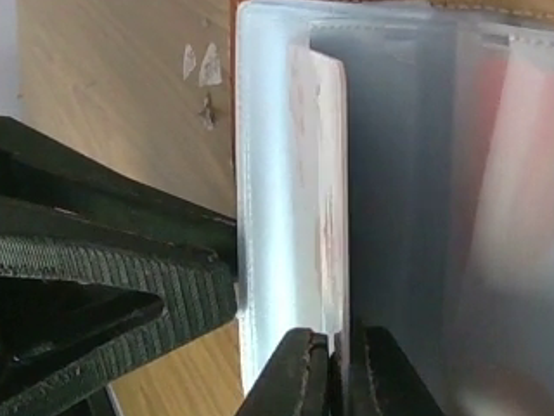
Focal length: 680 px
Point [0, 356] is farther from the camera than point [492, 188] by 8 centimetres.
Point [16, 82] is farther from the camera than point [393, 221] by 48 centimetres.
Point [49, 156] is farther from the camera than point [369, 299] by 6 centimetres.
